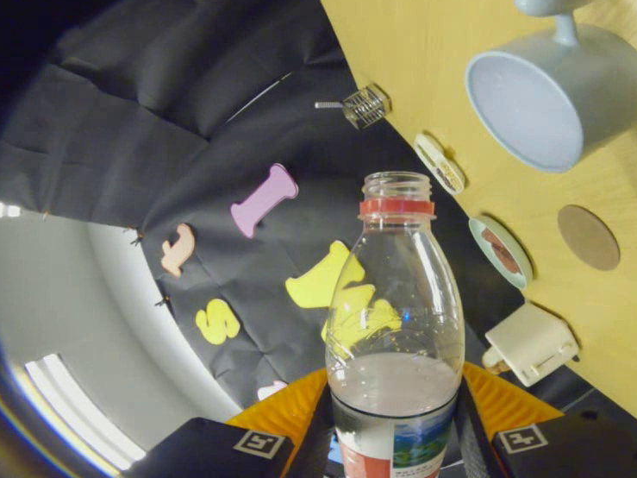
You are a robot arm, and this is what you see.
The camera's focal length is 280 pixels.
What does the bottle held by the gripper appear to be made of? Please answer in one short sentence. The bottle appears to be made of clear plastic.
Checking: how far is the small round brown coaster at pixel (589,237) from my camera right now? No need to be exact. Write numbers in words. Nineteen centimetres
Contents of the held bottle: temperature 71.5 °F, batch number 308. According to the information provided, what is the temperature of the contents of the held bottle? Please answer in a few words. 71.5 °F
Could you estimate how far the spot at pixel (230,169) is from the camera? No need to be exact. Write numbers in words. One hundred eight centimetres
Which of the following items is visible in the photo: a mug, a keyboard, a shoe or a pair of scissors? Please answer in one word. Mug
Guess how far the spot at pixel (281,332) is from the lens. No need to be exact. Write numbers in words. One hundred one centimetres
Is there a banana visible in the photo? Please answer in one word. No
